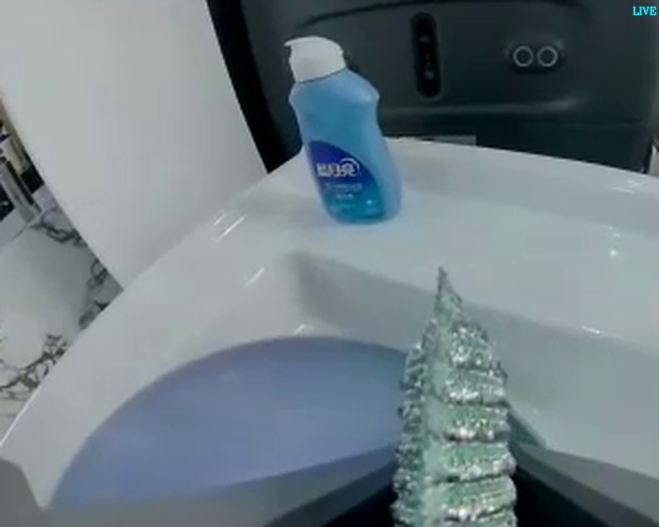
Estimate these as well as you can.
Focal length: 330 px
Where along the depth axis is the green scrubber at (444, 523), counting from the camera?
2.3 inches
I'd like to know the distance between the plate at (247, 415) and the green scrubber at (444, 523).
5.2 inches
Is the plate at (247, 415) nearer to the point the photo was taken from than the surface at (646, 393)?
no
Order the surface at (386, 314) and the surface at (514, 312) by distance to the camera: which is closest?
the surface at (514, 312)
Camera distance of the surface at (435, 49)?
12.3 inches
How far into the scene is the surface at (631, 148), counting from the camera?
10.8 inches
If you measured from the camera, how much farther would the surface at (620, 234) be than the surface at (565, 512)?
3.2 inches
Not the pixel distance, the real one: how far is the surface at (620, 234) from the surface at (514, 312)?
3.1 inches
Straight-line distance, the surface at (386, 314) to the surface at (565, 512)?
5.7 inches
